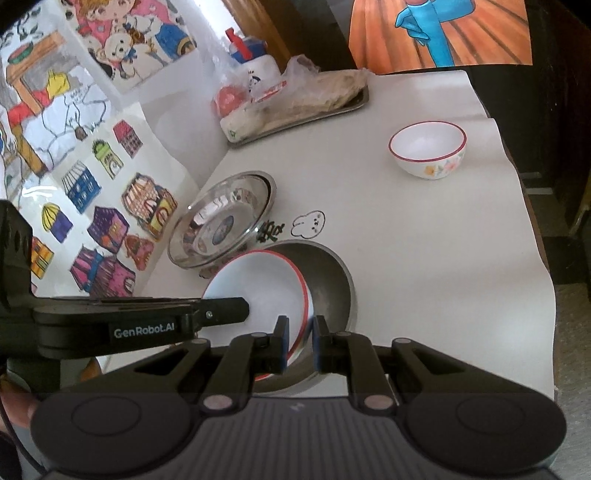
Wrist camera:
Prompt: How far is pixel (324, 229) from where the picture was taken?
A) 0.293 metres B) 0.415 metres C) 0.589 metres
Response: A

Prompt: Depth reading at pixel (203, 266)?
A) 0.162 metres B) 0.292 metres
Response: B

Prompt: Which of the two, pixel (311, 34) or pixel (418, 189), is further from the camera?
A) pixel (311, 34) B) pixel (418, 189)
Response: A

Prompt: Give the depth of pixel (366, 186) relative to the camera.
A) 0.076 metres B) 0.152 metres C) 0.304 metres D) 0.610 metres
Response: C

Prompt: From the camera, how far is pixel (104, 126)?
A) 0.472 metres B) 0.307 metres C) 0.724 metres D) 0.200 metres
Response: B

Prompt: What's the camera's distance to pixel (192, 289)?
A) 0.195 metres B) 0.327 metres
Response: B

